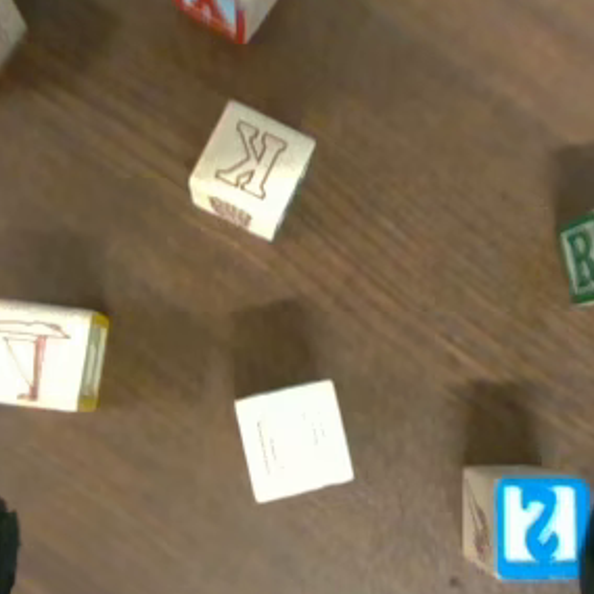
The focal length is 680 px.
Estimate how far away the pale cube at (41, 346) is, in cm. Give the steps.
True size ≈ 2.9 cm
Endpoints: (34, 406), (46, 306)
Size in the image = √((46 − 34)² + (406 − 306)²) = 101 px
Distance = focal length × true size / size in the image = 680 × 2.9 / 101 = 19.5 cm
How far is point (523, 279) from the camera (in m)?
0.252
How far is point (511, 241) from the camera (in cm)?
25.4
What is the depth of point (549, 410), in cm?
24.5
